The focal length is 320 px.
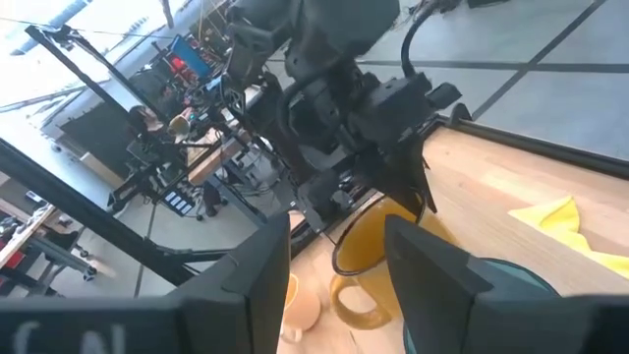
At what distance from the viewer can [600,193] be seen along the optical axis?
0.48 m

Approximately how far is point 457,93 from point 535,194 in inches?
13.81

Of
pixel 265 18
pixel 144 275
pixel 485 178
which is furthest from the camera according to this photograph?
pixel 144 275

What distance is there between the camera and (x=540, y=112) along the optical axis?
1.79 meters

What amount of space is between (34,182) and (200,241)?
265.2 cm

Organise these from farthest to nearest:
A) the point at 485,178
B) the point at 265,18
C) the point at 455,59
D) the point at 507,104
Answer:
the point at 455,59
the point at 507,104
the point at 485,178
the point at 265,18

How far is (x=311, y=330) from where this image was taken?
63.1cm

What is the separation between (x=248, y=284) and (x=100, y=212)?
0.70 meters

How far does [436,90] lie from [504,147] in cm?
44.2

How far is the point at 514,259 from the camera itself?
0.35 m

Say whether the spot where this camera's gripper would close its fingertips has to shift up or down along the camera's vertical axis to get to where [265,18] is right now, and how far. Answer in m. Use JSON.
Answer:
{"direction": "up", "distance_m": 0.168}

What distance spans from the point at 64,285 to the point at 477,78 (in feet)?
16.40

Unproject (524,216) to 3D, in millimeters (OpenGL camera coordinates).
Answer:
(336, -64, -509)

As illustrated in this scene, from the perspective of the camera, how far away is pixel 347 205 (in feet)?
2.61

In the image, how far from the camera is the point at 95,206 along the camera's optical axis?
24.59 inches

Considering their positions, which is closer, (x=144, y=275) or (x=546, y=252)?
(x=546, y=252)

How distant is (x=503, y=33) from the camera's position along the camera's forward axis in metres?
2.59

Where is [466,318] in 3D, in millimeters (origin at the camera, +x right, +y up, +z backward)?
(30, -28, -63)

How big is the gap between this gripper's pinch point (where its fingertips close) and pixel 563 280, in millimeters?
316

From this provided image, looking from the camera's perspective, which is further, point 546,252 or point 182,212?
point 182,212

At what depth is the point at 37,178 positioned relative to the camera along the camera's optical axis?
1.866 ft

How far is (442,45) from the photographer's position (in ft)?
10.18

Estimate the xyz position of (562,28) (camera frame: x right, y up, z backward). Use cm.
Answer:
(170.3, 101.5, -217.9)

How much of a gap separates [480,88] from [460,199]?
86.27 inches

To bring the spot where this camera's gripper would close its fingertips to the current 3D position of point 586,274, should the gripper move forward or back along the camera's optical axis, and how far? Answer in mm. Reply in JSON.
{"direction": "forward", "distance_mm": 192}

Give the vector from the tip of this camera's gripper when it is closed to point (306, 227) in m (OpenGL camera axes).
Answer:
(-0.031, -0.115, -0.735)

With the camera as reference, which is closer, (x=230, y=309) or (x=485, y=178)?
(x=230, y=309)
